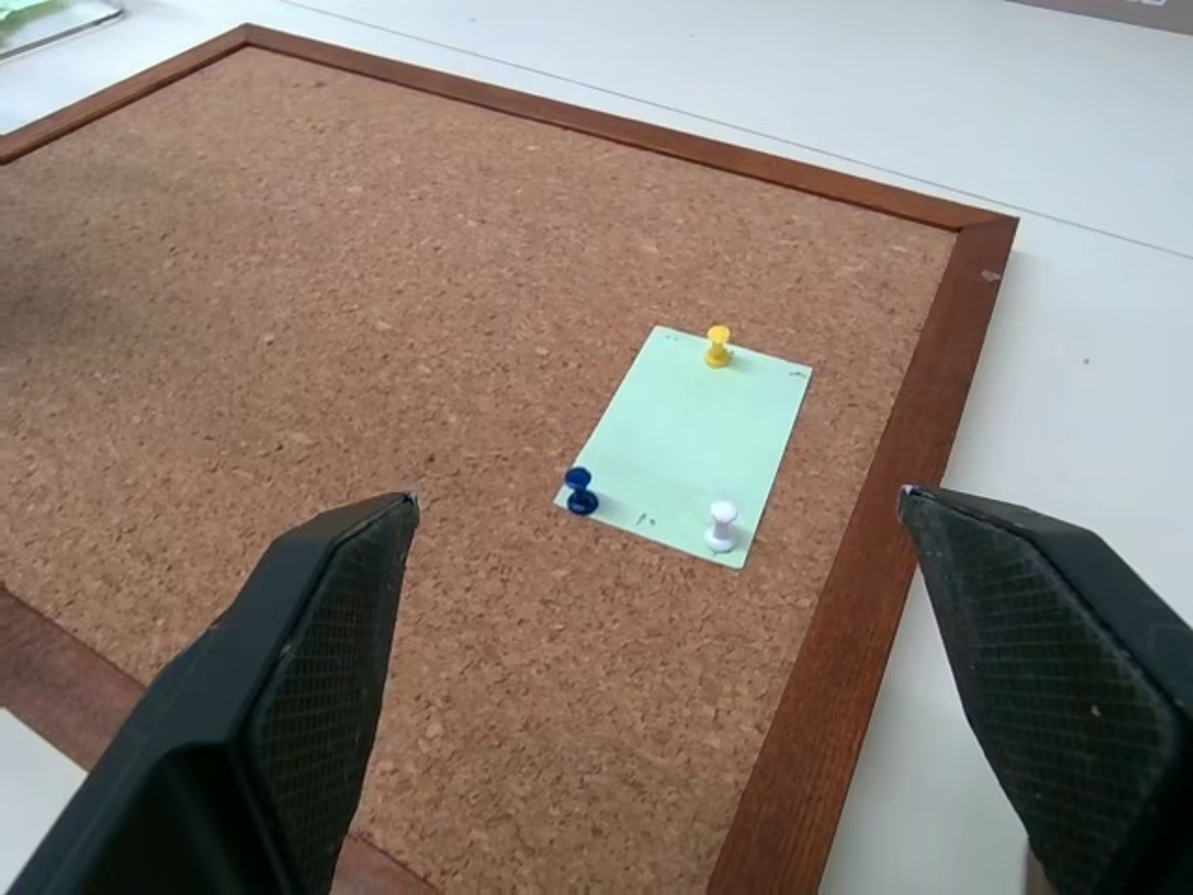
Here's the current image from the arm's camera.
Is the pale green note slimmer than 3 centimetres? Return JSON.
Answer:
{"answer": false}
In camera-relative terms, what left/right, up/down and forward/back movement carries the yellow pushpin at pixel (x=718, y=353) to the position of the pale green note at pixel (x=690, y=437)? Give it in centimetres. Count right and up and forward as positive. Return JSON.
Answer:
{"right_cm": -1.1, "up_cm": -2.5, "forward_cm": -1.5}
